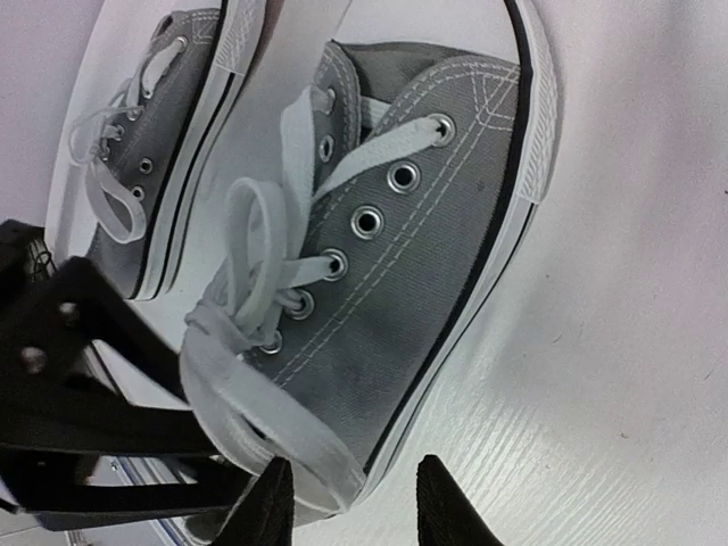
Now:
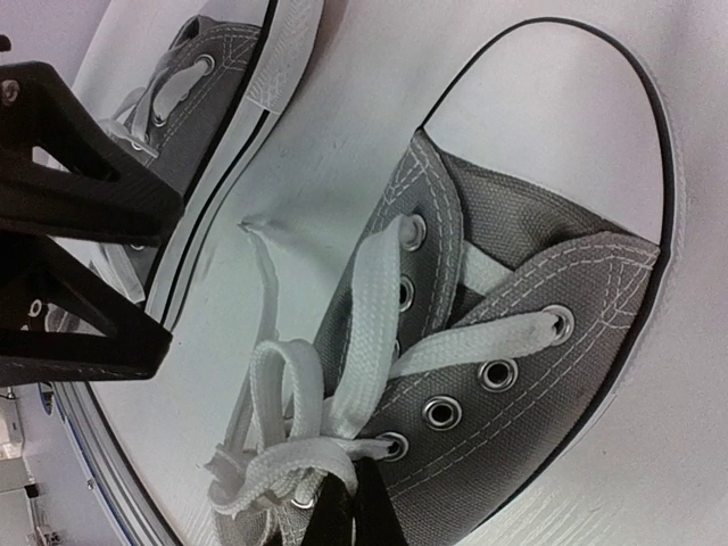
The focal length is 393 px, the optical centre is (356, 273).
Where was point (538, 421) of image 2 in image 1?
[450, 215]
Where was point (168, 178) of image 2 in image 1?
[160, 135]
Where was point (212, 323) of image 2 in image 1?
[209, 261]
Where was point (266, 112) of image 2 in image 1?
[232, 74]
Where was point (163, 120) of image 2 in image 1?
[150, 92]
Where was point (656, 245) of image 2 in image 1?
[514, 64]
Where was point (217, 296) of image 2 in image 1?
[212, 236]
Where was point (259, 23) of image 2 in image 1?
[218, 6]
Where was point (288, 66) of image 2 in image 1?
[245, 35]
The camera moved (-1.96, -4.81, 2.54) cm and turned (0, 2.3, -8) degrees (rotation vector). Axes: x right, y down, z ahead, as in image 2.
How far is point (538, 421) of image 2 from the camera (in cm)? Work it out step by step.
In image 1: (450, 215)
Lens distortion: too large to triangulate
Depth ~ 8.3 cm
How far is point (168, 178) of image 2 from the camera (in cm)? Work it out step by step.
In image 1: (160, 135)
Lens distortion: too large to triangulate
Depth ~ 17.0 cm
